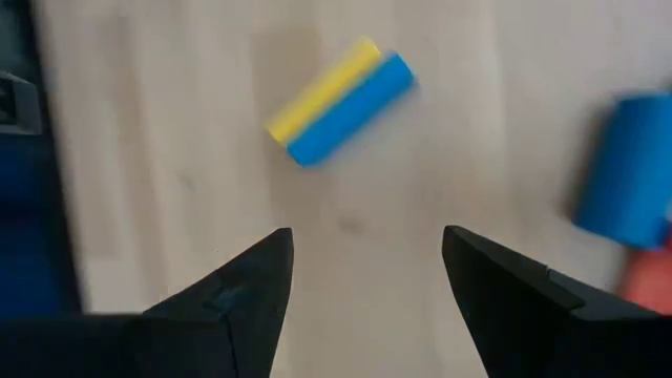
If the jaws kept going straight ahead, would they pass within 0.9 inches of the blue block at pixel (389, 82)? nope
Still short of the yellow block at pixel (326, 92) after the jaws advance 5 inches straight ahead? nope
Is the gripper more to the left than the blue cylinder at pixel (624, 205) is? yep
